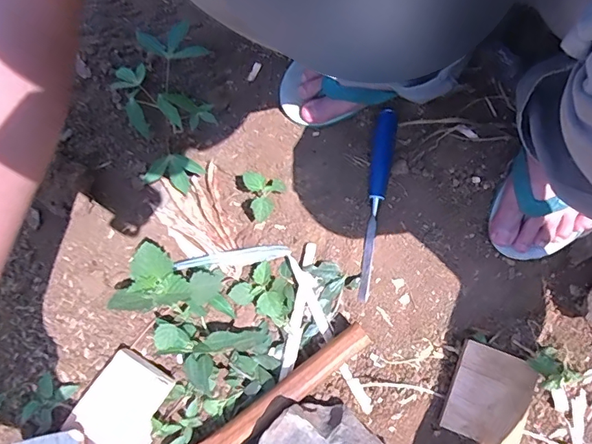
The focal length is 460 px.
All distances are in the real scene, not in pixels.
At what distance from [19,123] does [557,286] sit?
0.55m

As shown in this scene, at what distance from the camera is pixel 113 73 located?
483mm

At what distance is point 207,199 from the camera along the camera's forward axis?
1.679 feet

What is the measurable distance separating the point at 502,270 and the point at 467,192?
0.10 meters

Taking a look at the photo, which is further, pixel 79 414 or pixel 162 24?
pixel 162 24

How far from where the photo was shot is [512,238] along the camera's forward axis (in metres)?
0.52

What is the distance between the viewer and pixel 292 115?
0.56 meters

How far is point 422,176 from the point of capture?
546 mm

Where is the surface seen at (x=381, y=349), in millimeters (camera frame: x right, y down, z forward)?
(98, 144, 521)

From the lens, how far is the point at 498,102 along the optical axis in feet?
1.80

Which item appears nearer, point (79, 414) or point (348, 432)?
point (348, 432)

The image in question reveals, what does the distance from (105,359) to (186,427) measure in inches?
4.58

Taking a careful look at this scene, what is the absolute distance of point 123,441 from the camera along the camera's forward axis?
49.6cm

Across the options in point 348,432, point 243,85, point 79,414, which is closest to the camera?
point 348,432

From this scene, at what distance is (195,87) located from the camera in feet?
1.75

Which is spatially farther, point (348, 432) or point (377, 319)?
point (377, 319)

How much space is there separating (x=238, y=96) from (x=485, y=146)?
0.31 meters

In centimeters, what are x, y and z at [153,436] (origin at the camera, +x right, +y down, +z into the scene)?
(-15.0, 22.7, 50.2)

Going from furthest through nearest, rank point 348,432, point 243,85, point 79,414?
point 243,85 > point 79,414 > point 348,432

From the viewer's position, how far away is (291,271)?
1.751ft

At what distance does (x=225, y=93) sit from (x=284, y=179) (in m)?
0.13

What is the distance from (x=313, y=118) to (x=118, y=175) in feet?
0.75

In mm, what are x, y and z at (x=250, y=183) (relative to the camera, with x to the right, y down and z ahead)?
(-48, -42, 495)
